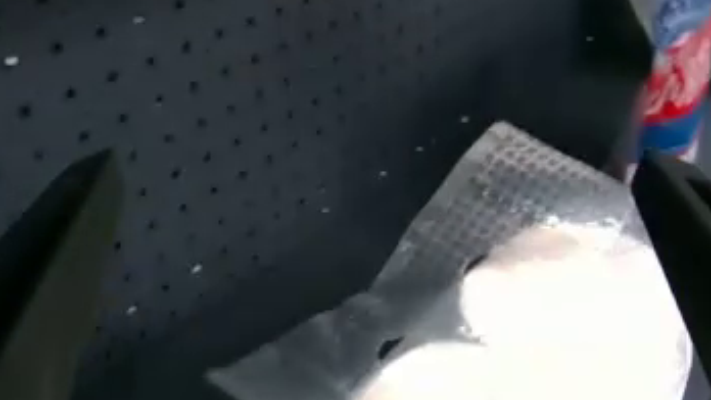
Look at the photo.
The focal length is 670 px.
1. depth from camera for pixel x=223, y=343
0.450 meters
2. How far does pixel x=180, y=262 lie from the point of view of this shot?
0.451 meters
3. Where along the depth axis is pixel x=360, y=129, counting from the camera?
0.567 meters
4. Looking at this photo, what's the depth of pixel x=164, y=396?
0.420 meters
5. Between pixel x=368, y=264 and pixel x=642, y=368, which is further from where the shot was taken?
Pixel x=368, y=264
